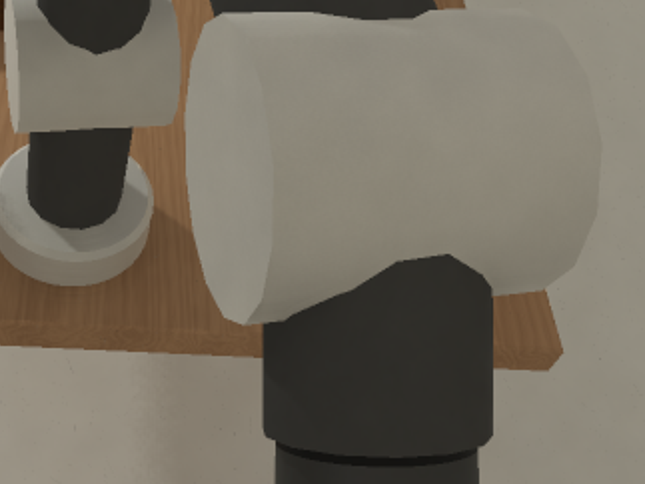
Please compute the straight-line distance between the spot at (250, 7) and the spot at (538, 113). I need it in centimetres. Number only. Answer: 7.7
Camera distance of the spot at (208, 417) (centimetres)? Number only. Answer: 144.8
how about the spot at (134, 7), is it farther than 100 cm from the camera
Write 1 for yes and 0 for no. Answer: 0
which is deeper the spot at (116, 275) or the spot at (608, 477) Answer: spot at (608, 477)
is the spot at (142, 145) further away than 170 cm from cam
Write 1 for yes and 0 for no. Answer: 0
